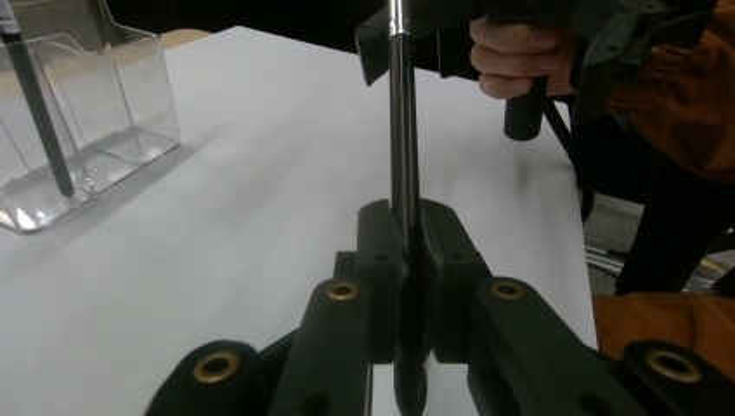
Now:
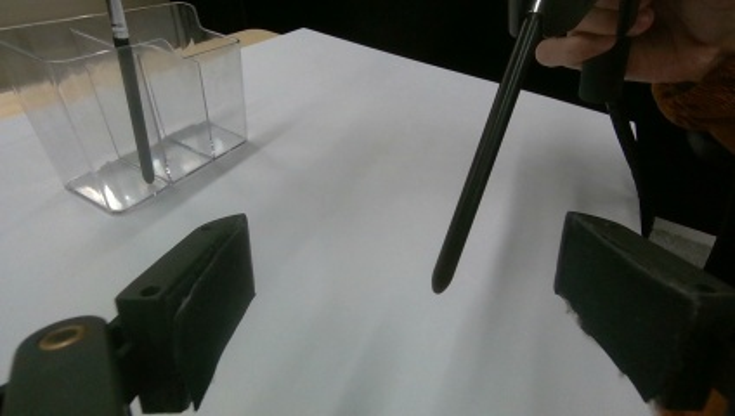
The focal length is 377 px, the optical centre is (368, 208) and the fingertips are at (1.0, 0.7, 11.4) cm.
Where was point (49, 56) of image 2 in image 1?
out of view
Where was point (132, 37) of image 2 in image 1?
[32, 35]
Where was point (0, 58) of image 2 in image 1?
out of view
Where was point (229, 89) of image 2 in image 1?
[154, 90]
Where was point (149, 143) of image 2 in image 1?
[64, 153]
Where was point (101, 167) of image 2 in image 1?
[4, 185]
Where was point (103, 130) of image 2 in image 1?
[6, 144]
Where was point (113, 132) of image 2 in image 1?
[19, 145]
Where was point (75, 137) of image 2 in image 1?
out of view
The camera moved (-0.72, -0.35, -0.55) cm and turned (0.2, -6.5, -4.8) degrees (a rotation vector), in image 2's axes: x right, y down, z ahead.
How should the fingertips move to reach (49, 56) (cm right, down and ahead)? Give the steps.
Same point in image 1: out of view, so can't triangulate
Estimated depth ≈ 21.8 cm
Right of the camera ≈ -18.6 cm
Down from the camera ≈ -8.9 cm
Offset = (right, down, depth) - fingertips = (-18.6, -8.9, 21.8) - (1.0, 0.7, 11.4) = (-19.6, -9.6, 10.4) cm
Is that point where the fingertips would close? no
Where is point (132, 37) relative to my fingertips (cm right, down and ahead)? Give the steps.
Same point in image 1: (32, 35)
Lens distortion: small
Corrected for the turn = (32, 35) rotated by (-0.2, 6.5, 4.8) degrees = (116, 28)
Parallax in x = 116 - 132 = -16 px
Pixels from centre = 116 - 368 = -252 px
Depth = (focal length * move right - pixels from centre * move ahead) / parallax = (377 * (-0.72) - (-252) * (-0.55)) / (-16) = (-271.44 - 138.6) / (-16) = -410.04 / (-16) = 25.6 cm
Right of the camera ≈ -16.2 cm
Down from the camera ≈ -11.8 cm
Offset = (right, down, depth) - fingertips = (-16.2, -11.8, 25.6) - (1.0, 0.7, 11.4) = (-17.2, -12.5, 14.2) cm
Is that point where the fingertips would close? no
